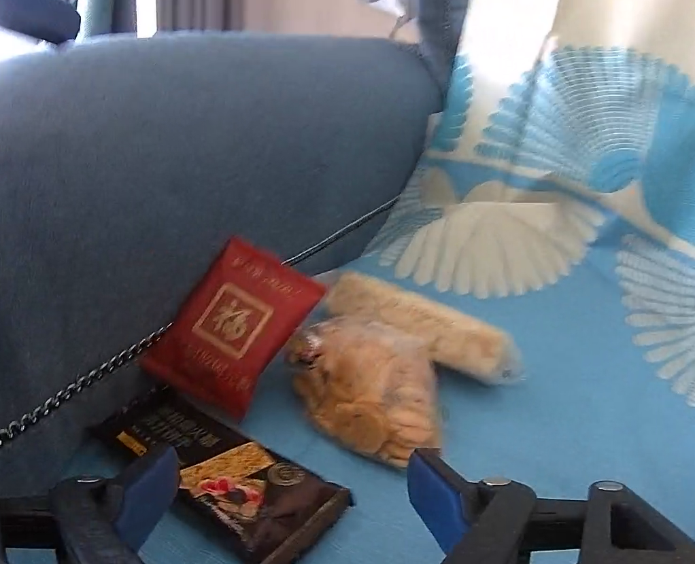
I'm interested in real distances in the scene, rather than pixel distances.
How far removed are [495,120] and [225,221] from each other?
0.912ft

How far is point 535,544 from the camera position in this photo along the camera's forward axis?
0.266 feet

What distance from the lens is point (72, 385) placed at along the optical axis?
0.191 metres

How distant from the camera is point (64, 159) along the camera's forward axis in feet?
0.559

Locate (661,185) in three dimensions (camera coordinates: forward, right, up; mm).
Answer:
(371, 270, 88)

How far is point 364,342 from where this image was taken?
0.239 meters

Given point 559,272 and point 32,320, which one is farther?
point 559,272

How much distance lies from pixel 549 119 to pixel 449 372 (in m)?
0.245

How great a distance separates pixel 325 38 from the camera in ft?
1.350

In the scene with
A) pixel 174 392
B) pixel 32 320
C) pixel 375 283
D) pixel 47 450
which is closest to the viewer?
pixel 32 320

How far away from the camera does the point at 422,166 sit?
464 mm

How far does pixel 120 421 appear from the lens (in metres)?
0.214

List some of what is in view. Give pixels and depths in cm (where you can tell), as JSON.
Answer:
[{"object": "blue fan-patterned cloth", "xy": [536, 425], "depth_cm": 26.3}, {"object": "dark blue cushion", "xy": [26, 207], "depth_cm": 15.6}, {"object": "clear biscuit bag", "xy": [370, 397]}, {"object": "pale bar", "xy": [424, 326]}, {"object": "red packet", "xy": [234, 326], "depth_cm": 23.4}]

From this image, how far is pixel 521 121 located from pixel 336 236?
0.196m

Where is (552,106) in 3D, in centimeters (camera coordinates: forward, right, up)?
(39.2, 17.6, 15.2)

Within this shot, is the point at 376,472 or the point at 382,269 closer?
the point at 376,472

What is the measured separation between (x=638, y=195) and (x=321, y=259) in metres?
0.271

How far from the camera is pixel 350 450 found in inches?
9.12
